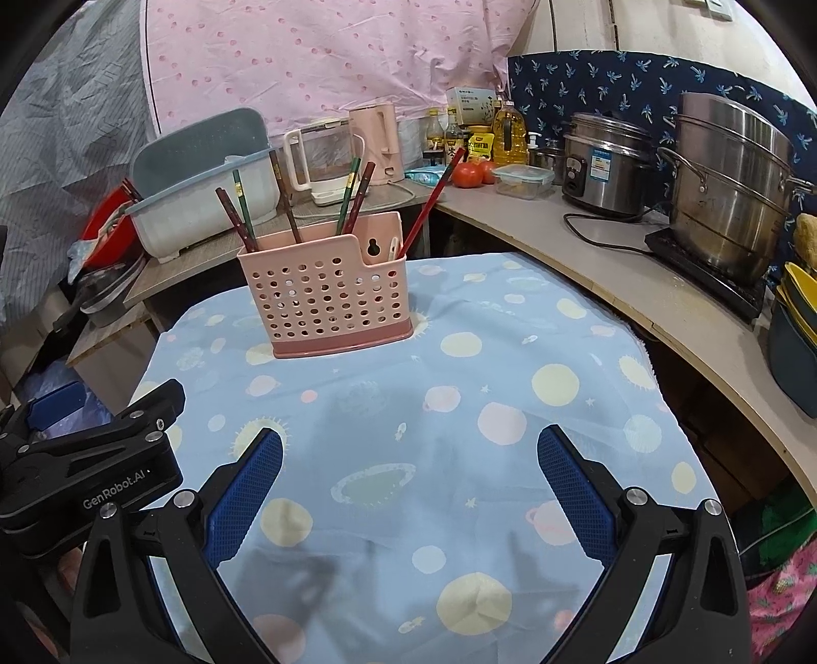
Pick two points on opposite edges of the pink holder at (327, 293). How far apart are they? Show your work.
Actual size ≈ 15.9 cm
Edge pixels: (316, 224), (339, 352)
Size in pixels = sqrt((339 - 316)^2 + (352 - 224)^2) = 130 px
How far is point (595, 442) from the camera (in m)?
0.255
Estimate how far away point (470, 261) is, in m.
0.557
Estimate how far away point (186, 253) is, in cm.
61.2
